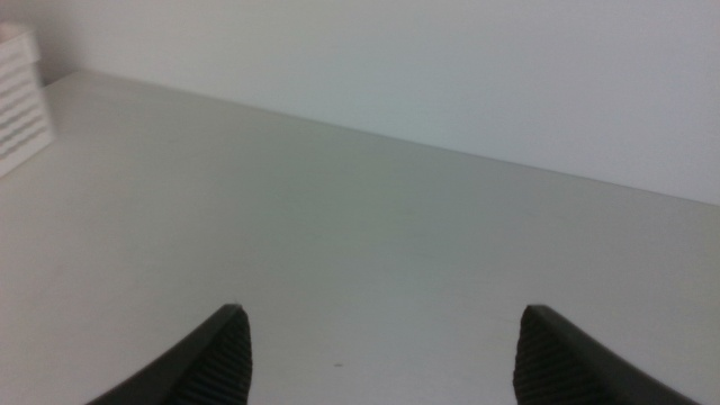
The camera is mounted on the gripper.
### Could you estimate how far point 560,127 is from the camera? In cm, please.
about 58.6 centimeters

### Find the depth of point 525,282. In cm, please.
about 48.2 centimeters

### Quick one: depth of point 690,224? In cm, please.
about 55.0 centimeters

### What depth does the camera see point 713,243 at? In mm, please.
about 525 millimeters

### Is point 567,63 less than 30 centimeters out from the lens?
no

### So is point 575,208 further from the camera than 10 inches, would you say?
yes

